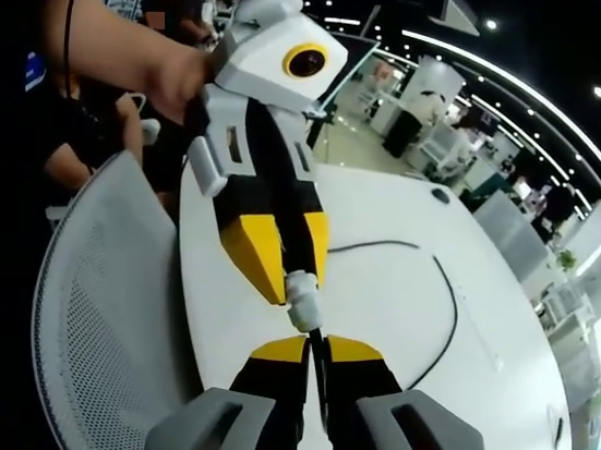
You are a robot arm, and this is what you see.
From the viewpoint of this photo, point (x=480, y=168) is 4.043 metres away.
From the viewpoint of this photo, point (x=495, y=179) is 1.790 metres away.
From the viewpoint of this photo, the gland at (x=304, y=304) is 0.113 metres away.
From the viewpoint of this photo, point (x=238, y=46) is 0.097 metres away.
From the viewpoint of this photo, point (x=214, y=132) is 0.110 metres away.
